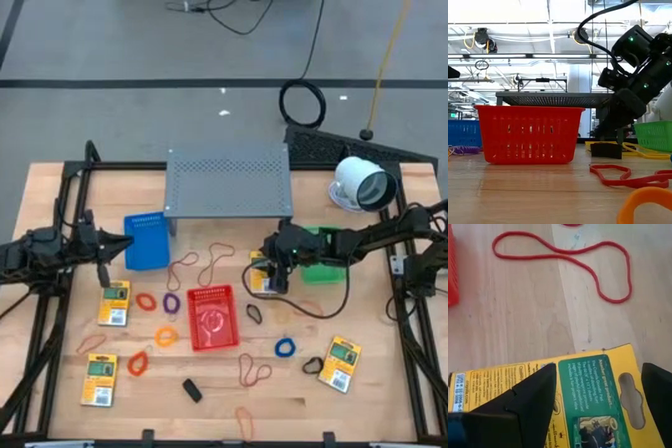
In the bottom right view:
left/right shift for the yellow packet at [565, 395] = left 0.019 m
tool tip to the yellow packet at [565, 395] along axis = 0.008 m
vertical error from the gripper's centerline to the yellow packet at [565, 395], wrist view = down 0.022 m
